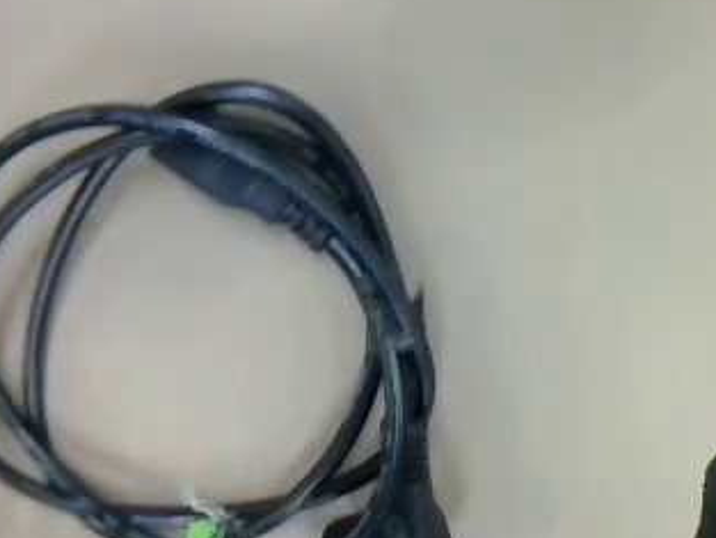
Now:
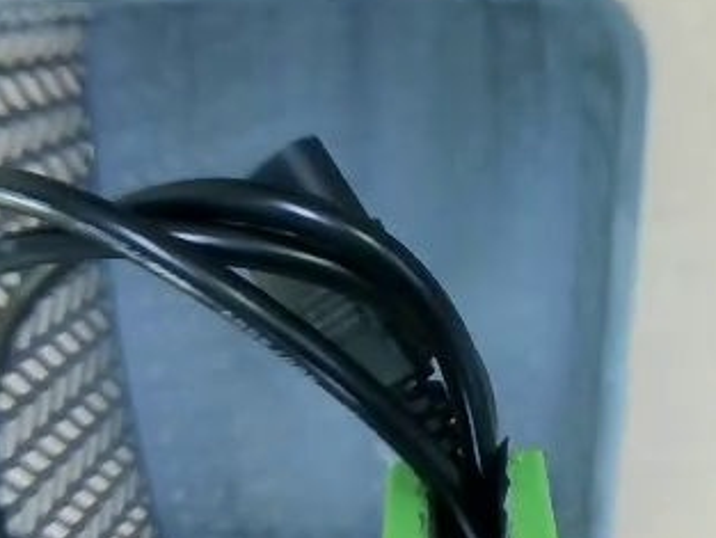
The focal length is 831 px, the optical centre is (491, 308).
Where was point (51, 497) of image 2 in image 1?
out of view
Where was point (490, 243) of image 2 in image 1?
out of view
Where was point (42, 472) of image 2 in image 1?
out of view
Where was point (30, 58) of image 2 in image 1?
out of view
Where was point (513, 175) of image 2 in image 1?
out of view
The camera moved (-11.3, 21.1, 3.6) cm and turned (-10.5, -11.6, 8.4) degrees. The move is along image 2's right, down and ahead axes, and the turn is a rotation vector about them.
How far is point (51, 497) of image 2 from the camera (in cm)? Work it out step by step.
Same point in image 1: out of view, so can't triangulate
Estimated depth ≈ 30.4 cm
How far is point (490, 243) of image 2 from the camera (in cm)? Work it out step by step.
Same point in image 1: out of view, so can't triangulate
Estimated depth ≈ 32.7 cm
